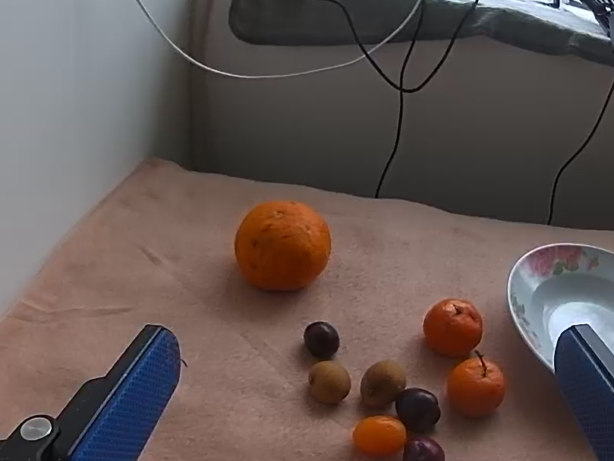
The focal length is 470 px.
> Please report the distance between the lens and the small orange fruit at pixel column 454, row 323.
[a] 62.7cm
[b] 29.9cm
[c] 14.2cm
[b] 29.9cm
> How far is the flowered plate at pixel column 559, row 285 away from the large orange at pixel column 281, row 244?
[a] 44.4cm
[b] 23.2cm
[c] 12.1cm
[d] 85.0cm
[b] 23.2cm
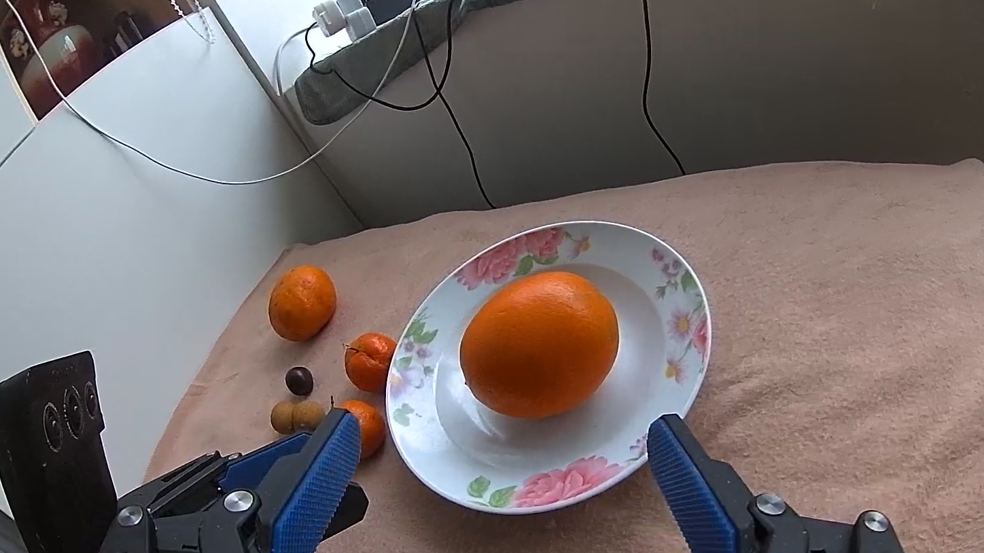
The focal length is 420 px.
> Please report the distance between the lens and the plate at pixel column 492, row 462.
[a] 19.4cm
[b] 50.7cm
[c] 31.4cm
[a] 19.4cm
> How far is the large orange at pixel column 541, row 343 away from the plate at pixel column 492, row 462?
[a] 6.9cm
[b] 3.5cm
[a] 6.9cm
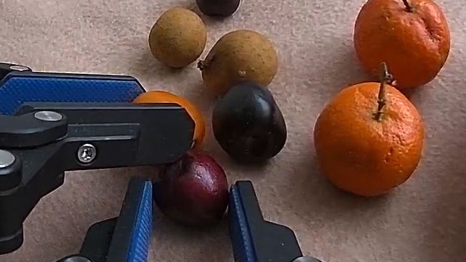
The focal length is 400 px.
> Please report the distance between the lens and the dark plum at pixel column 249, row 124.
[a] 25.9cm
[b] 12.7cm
[b] 12.7cm
